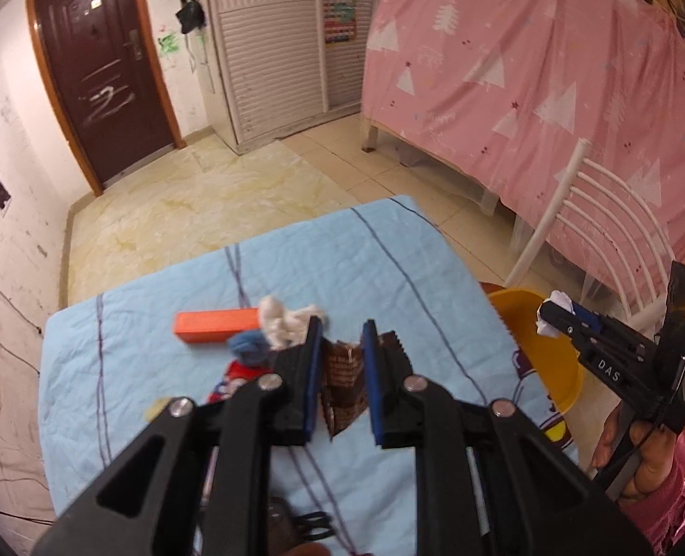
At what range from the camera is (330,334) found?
10.73 inches

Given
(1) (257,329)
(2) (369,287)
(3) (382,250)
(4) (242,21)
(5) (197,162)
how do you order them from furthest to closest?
(5) (197,162), (4) (242,21), (3) (382,250), (2) (369,287), (1) (257,329)

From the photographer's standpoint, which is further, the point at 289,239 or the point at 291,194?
the point at 291,194

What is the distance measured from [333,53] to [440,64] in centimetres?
106.5

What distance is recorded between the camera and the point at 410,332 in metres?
0.272

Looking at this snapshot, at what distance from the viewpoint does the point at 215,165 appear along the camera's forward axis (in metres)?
1.780

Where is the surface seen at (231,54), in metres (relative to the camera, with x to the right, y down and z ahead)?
(-0.670, -1.331, 1.254)

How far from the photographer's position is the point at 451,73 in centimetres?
103.2

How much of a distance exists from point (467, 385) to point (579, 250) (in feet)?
3.841

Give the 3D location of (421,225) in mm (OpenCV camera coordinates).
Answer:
(99, -65, 349)

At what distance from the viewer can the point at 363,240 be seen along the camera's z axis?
338 mm

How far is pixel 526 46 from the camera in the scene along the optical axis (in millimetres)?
709

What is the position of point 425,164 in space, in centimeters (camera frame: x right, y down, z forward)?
(50.8, -68.6, 161.6)

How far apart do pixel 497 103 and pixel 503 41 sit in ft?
1.004

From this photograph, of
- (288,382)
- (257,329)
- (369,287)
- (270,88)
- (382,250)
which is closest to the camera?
(288,382)

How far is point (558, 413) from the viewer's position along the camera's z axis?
20.9cm

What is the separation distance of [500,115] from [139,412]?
4.769 ft

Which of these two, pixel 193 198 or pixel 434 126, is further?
pixel 193 198

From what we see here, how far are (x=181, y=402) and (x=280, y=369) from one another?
33mm

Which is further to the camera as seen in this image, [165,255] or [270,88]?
[270,88]

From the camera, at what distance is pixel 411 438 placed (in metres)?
0.065

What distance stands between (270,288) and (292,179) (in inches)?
58.36

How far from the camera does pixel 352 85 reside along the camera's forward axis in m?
2.010
